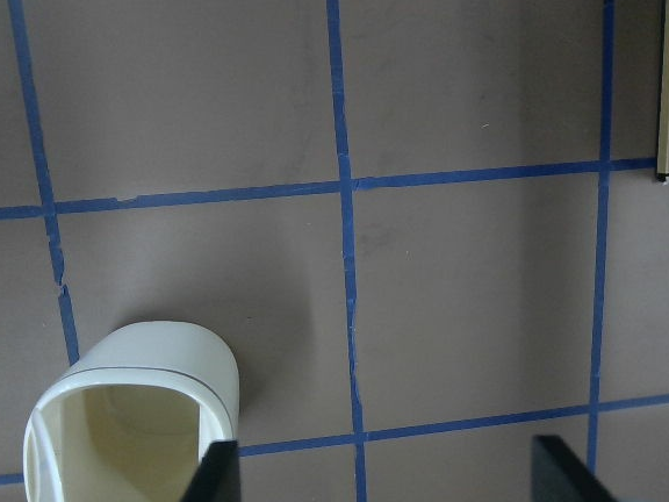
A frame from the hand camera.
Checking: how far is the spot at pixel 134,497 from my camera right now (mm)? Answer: 422
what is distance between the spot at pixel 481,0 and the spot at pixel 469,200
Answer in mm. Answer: 165
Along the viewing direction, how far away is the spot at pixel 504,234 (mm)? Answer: 483
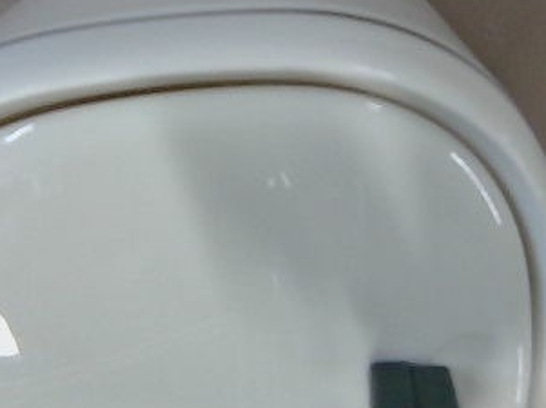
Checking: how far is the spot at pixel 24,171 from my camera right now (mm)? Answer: 133
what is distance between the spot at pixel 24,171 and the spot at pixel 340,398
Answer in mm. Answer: 68
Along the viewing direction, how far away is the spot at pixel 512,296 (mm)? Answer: 145
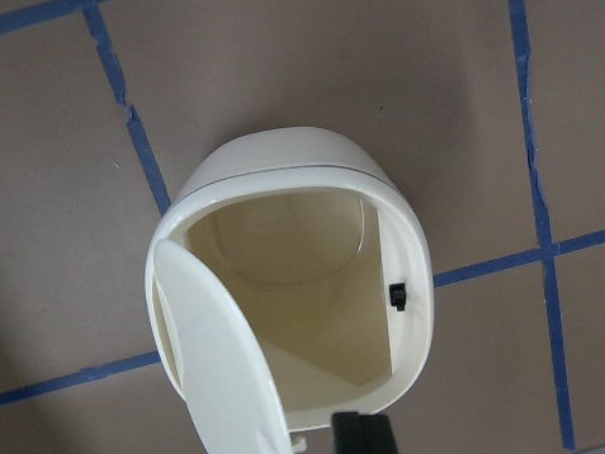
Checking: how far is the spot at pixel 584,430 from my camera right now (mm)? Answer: 466
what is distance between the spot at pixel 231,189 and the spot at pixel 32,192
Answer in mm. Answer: 191
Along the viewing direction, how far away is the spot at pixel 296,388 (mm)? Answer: 321
